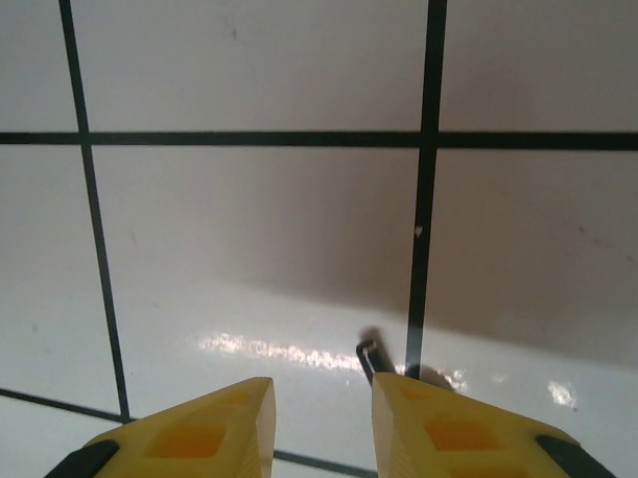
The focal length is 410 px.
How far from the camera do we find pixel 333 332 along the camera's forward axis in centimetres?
11.6

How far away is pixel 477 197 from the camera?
0.320 ft

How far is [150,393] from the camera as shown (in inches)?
5.57

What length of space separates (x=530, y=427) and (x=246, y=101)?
0.306 ft

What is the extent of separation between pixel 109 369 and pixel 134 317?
26 mm

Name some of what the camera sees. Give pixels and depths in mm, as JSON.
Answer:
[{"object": "earbud", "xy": [363, 358], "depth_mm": 114}]

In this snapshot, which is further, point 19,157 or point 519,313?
point 19,157

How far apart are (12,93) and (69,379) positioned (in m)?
0.101

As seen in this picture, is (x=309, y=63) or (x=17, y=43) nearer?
(x=309, y=63)

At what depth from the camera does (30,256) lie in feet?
0.461

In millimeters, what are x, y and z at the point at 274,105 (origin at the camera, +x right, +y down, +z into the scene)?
(-11, -34, 105)

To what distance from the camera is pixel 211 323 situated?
12.7cm

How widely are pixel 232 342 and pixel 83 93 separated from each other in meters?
0.086

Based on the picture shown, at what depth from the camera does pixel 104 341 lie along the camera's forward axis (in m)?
0.141

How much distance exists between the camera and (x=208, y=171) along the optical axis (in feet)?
0.375

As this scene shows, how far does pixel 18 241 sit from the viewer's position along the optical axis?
0.140m

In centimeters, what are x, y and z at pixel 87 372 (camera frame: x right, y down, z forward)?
(-8.4, 4.8, 14.7)
